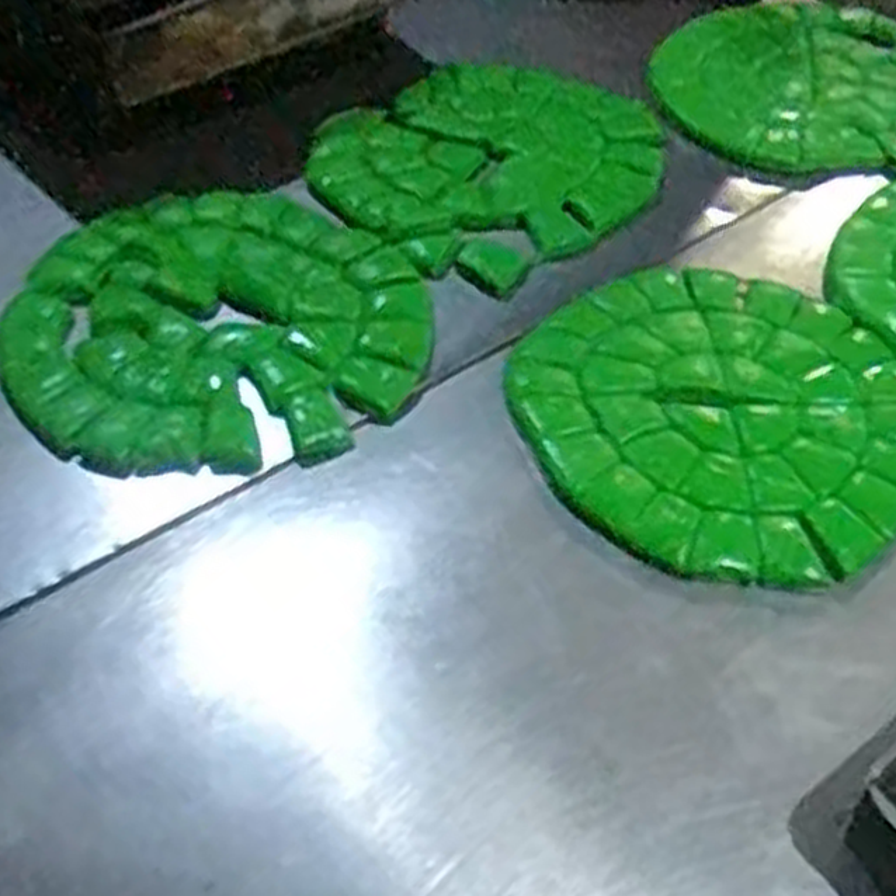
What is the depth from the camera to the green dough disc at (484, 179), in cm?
105.5
